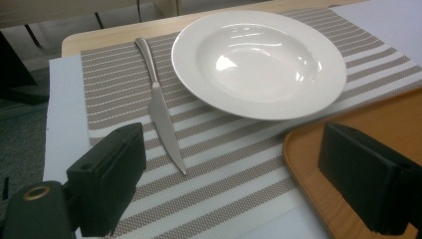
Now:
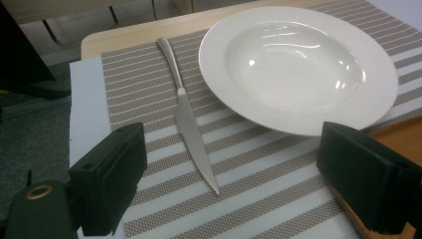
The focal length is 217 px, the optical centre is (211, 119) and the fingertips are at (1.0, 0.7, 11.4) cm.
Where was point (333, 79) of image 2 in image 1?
[293, 72]
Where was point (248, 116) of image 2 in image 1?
[218, 106]
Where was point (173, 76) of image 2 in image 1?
[148, 72]
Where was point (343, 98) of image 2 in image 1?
[302, 88]
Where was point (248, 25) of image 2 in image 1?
[217, 26]
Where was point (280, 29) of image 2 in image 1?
[246, 30]
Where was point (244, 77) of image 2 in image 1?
[214, 73]
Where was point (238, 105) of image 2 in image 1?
[209, 97]
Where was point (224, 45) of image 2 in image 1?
[195, 45]
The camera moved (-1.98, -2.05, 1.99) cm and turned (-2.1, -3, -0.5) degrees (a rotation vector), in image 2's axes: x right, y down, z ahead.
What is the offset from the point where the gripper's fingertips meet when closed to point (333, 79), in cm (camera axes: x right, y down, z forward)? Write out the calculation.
Same point in image 1: (293, 72)
Lens distortion: small
With the camera's turn undone = (293, 72) rotated by (2.1, 3, 0.5) degrees = (308, 63)
Shift in x = 308 − 333 = -25 px
Pixels from centre = 308 − 211 = 97 px
Depth = (focal length × move right − pixels from centre × move ahead) ÷ shift = (217 × (-1.98) − 97 × 1.99) ÷ (-25) = (-429.66 − 193.03) ÷ (-25) = -622.69 ÷ (-25) = 24.9 cm
Right of the camera ≈ 14.2 cm
Down from the camera ≈ -4.7 cm
Offset = (right, down, depth) − fingertips = (14.2, -4.7, 24.9) − (1.0, 0.7, 11.4) = (13.2, -5.4, 13.5) cm
Would closing now pinch that exact spot? no
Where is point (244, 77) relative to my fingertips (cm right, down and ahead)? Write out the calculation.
Same point in image 1: (214, 73)
Lens distortion: small
With the camera's turn undone = (214, 73) rotated by (2.1, 3, 0.5) degrees = (226, 65)
Shift in x = 226 − 244 = -18 px
Pixels from centre = 226 − 211 = 15 px
Depth = (focal length × move right − pixels from centre × move ahead) ÷ shift = (217 × (-1.98) − 15 × 1.99) ÷ (-18) = (-429.66 − 29.85) ÷ (-18) = -459.51 ÷ (-18) = 25.5 cm
Right of the camera = (x − centre x) × depth ÷ focal length = (244 − 211) × 25.5 ÷ 217 = 3.9 cm
Down from the camera = (y − centre y) × depth ÷ focal length = (77 − 119) × 25.5 ÷ 217 = -4.9 cm
Offset = (right, down, depth) − fingertips = (3.9, -4.9, 25.5) − (1.0, 0.7, 11.4) = (2.9, -5.6, 14.1) cm
Would closing now pinch that exact spot? no
